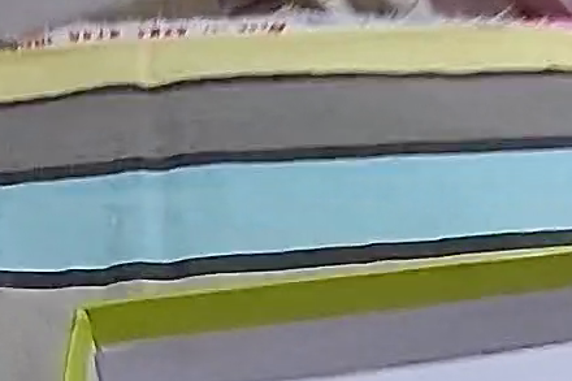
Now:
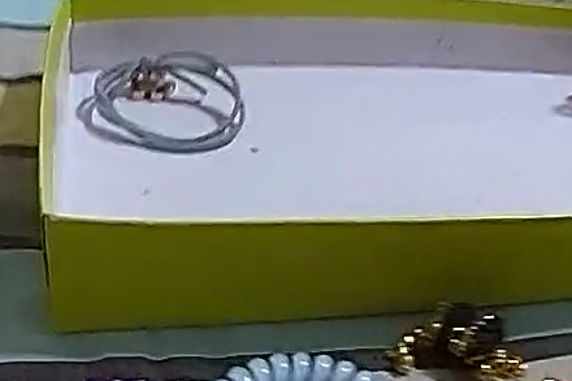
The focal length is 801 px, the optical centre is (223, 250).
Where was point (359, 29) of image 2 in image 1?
[533, 304]
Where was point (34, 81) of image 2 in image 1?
out of view
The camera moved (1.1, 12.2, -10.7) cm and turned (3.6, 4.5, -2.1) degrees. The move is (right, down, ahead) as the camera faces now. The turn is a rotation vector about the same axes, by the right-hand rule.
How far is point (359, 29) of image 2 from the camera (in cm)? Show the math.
In image 1: (533, 304)
Lens distortion: too large to triangulate
Depth by eye ≈ 31.9 cm
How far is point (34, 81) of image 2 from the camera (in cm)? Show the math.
In image 1: out of view, so can't triangulate
Depth by eye ≈ 30.4 cm
